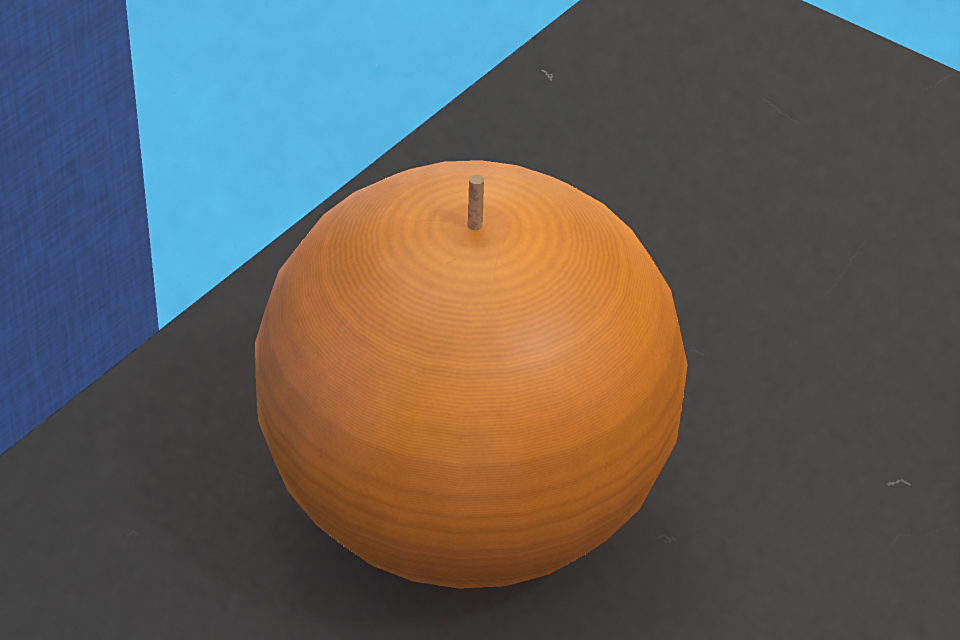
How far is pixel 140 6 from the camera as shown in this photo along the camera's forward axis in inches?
70.93

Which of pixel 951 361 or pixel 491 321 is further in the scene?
pixel 951 361

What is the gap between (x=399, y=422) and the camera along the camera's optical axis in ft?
1.22

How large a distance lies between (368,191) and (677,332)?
0.193ft

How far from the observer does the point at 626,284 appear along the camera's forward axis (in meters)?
0.39

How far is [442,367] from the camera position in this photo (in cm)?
37.1

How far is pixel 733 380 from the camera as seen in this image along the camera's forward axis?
18.01 inches

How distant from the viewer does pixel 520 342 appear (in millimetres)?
372

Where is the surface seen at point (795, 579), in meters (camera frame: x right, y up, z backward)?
(0.058, -0.048, -0.421)

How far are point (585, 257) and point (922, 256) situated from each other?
4.97 inches

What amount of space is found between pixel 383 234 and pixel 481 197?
1.8 cm

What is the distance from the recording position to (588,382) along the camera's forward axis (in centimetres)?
37.5

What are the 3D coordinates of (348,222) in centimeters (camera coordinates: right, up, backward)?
(-2.2, 1.7, -39.1)

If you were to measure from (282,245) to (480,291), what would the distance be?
11.6 cm

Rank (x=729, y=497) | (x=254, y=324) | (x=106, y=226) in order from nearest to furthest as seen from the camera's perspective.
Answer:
(x=729, y=497) → (x=254, y=324) → (x=106, y=226)

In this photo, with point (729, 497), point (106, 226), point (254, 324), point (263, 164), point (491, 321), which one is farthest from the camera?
point (263, 164)

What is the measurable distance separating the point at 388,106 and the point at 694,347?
4.177 feet

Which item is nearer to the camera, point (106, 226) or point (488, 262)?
point (488, 262)

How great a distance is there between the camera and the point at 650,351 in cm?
38.6

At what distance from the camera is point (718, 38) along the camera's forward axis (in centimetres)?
53.7

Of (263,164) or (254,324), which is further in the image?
(263,164)

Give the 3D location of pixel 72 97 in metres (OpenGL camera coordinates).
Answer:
(-0.133, 0.072, -0.748)
